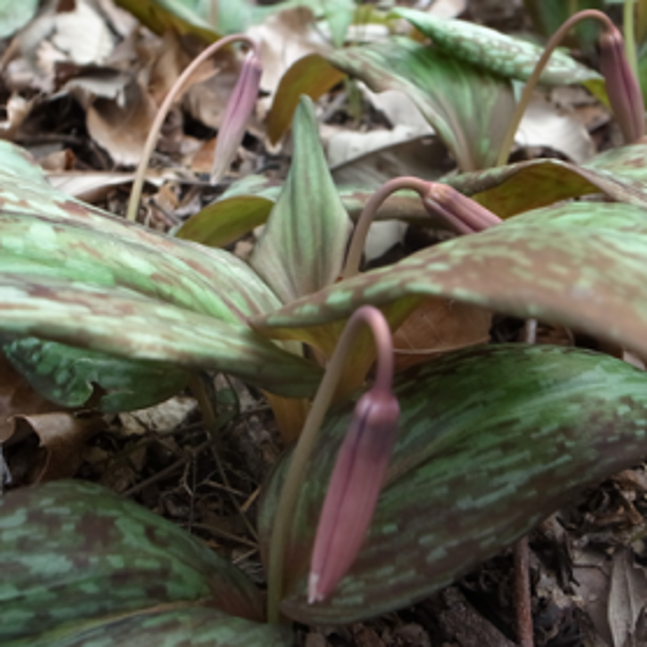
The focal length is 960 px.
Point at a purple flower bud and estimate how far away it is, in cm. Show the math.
Position in the image: (352, 489)
Endpoints: (317, 601), (385, 389)
Size in the image = √((385 − 317)² + (601 − 389)²) = 223 px
Physical size ≈ 3.6 cm
Depth = focal length × physical size ÷ size in the image = 960 × 3.6 ÷ 223 = 15.5 cm
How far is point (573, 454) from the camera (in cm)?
18.3
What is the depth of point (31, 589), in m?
0.177
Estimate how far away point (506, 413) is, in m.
0.191
